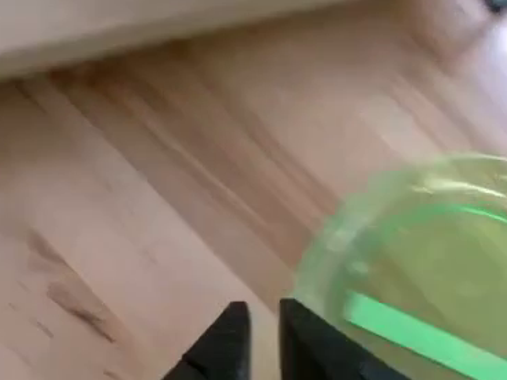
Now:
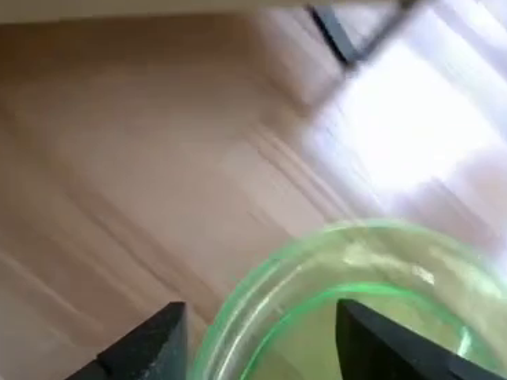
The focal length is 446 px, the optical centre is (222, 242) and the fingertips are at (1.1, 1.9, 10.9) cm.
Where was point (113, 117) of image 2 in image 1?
[284, 78]
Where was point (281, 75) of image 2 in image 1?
[426, 28]
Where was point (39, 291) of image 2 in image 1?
[233, 200]
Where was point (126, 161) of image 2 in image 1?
[291, 112]
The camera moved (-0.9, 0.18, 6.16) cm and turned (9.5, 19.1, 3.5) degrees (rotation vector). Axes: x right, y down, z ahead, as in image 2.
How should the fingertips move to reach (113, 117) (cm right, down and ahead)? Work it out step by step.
Match in image 1: (284, 78)
Lens distortion: small
Corrected for the turn = (284, 78) rotated by (-9.5, -19.1, -3.5) degrees = (126, 158)
Disparity in y = 158 - 117 = 41 px
Pixels from centre = 158 - 242 = -84 px
Depth = (focal length · move down - pixels from centre · move ahead) / disparity = (446 · 0.18 - (-84) · 6.16) / 41 = (80.28 - (-517.44)) / 41 = 597.72 / 41 = 14.6 cm
Right of the camera = (x - centre x) · depth / focal length = (113 - 222) · 14.6 / 446 = -3.6 cm
Down from the camera = (y - centre y) · depth / focal length = (117 - 242) · 14.6 / 446 = -4.1 cm
From the fingertips = (right, down, depth) - fingertips = (-3.6, -4.1, 14.6) - (1.1, 1.9, 10.9) = (-4.7, -6.0, 3.7) cm
Would closing now pinch that exact spot? no
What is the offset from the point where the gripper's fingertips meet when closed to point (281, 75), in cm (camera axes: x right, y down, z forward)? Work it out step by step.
Match in image 1: (426, 28)
Lens distortion: small
Corrected for the turn = (426, 28) rotated by (-9.5, -19.1, -3.5) degrees = (249, 120)
Disparity in y = 120 - 75 = 45 px
Pixels from centre = 120 - 242 = -122 px
Depth = (focal length · move down - pixels from centre · move ahead) / disparity = (446 · 0.18 - (-122) · 6.16) / 45 = (80.28 - (-751.52)) / 45 = 831.8 / 45 = 18.5 cm
Right of the camera = (x - centre x) · depth / focal length = (281 - 222) · 18.5 / 446 = 2.4 cm
Down from the camera = (y - centre y) · depth / focal length = (75 - 242) · 18.5 / 446 = -6.9 cm
From the fingertips = (right, down, depth) - fingertips = (2.4, -6.9, 18.5) - (1.1, 1.9, 10.9) = (1.3, -8.8, 7.6) cm
Would closing now pinch that exact spot? no
